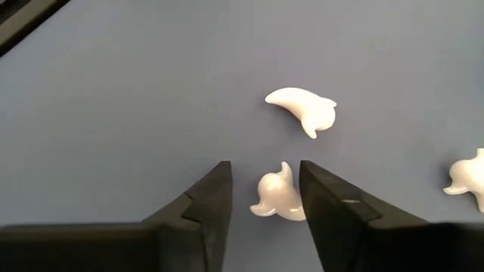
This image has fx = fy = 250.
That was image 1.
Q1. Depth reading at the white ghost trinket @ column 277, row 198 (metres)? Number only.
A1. 0.098

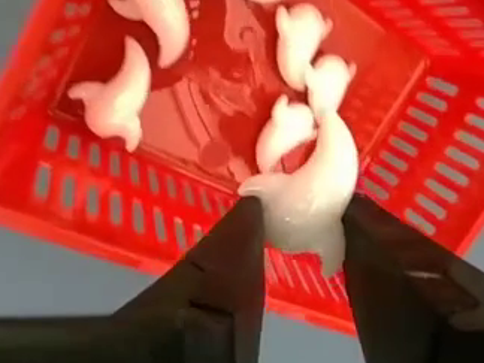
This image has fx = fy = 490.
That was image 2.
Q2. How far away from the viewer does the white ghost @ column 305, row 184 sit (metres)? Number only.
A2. 0.108

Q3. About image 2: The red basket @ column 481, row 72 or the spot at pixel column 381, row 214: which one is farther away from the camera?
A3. red basket @ column 481, row 72

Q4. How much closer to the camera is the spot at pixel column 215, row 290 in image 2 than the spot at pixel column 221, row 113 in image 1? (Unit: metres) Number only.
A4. 0.038

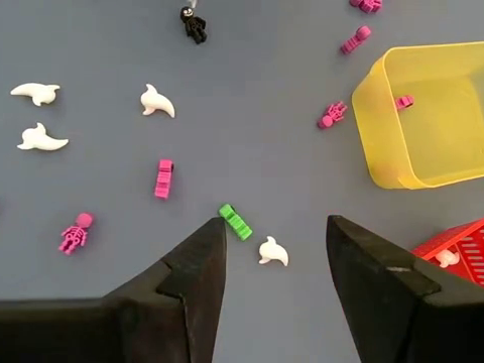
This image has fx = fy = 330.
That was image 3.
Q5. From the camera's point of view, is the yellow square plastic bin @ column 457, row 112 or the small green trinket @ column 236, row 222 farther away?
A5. yellow square plastic bin

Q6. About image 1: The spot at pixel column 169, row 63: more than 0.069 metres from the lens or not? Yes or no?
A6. yes

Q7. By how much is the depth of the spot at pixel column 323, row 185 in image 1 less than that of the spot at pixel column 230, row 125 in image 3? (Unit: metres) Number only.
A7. 0.229

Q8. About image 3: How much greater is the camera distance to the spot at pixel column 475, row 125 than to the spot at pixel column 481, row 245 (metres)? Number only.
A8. 0.053

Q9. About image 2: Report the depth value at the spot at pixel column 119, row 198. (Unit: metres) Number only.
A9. 0.143

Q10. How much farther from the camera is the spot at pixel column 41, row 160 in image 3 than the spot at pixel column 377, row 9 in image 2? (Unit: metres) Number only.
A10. 0.099

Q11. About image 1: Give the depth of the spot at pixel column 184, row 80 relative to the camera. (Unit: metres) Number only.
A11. 0.105

